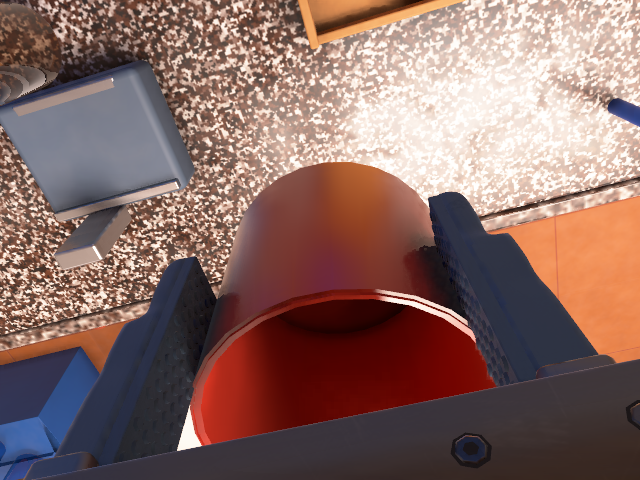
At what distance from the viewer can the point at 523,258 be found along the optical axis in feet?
0.351

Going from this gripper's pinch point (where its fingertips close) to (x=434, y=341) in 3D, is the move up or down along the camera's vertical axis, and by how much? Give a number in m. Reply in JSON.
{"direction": "down", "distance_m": 0.036}

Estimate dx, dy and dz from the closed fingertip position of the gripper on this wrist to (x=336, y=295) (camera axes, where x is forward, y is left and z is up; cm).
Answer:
(-3.9, -0.5, -0.9)

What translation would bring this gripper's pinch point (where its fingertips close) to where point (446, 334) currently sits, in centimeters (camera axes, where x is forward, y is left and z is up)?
(2.9, -4.9, -3.2)

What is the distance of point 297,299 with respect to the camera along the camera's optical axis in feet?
0.379

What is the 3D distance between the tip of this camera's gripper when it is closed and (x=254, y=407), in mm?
64

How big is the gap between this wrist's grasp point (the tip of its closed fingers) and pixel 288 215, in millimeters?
15

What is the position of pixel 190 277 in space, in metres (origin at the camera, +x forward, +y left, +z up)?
(0.145, 0.039, -0.011)

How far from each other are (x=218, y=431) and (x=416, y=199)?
4.24 inches

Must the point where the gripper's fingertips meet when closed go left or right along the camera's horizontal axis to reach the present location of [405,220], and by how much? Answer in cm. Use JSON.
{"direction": "right", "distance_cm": 2.9}

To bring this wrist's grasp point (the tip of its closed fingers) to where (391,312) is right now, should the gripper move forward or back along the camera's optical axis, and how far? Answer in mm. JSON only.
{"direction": "forward", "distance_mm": 70}

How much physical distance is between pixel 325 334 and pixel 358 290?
0.395ft

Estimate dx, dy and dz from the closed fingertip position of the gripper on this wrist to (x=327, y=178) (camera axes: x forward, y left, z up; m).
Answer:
(0.020, -0.004, 0.026)

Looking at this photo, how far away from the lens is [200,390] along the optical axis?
0.427ft

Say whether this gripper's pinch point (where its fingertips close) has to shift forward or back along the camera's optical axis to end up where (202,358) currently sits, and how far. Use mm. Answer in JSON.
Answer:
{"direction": "back", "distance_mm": 25}

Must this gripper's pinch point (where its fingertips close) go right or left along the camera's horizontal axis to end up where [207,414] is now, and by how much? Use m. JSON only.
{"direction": "left", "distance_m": 0.032}

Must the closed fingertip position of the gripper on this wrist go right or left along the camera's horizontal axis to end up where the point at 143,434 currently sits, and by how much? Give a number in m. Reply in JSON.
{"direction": "left", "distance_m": 0.036}

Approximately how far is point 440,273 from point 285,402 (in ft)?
0.292

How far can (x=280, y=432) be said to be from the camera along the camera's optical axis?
0.068 m

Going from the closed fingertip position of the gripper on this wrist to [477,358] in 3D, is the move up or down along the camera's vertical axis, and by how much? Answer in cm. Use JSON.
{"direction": "down", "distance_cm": 3.4}
